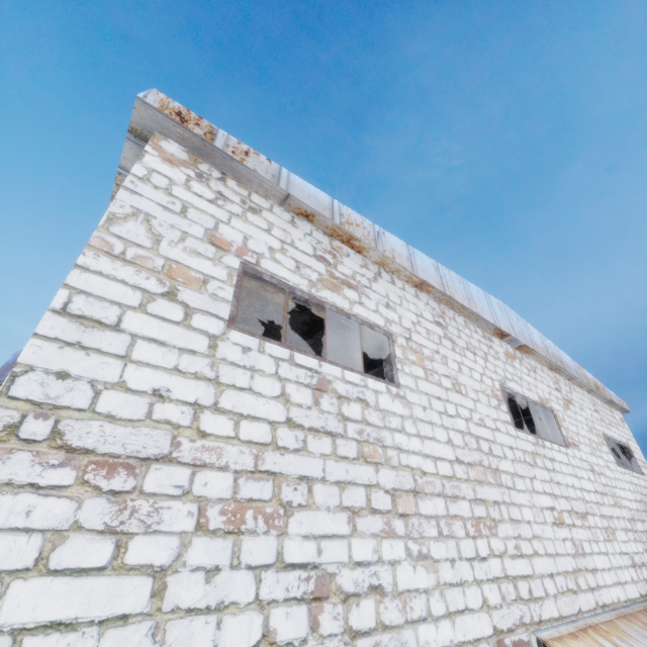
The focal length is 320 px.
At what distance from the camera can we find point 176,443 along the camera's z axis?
2.79 meters

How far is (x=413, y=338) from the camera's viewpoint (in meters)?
6.04

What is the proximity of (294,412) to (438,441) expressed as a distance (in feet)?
8.75

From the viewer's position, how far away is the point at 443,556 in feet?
13.3

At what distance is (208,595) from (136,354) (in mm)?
2017

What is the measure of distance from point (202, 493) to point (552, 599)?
5822 mm

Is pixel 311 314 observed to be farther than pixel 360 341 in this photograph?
No

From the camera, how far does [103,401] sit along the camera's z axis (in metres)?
2.60

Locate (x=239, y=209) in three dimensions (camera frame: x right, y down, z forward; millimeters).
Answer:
(-1219, -1642, 4672)

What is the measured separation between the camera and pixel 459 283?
799 cm

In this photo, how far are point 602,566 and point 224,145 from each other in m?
10.4

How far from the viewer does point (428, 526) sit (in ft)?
13.5

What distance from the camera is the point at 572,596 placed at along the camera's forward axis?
17.6 ft

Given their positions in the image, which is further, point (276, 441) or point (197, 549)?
point (276, 441)

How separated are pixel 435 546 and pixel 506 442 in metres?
3.29

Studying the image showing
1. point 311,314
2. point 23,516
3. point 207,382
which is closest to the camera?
point 23,516

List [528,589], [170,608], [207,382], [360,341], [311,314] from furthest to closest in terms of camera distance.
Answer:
[360,341], [311,314], [528,589], [207,382], [170,608]

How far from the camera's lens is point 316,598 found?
2.91 m

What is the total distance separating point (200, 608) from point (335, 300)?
12.5ft

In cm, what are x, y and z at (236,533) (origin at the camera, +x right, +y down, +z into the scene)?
(-74, 178, 275)

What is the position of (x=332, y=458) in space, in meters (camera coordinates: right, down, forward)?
(0.10, 1.54, 3.70)

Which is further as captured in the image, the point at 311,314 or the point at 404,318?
the point at 311,314

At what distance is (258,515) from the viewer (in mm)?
2930
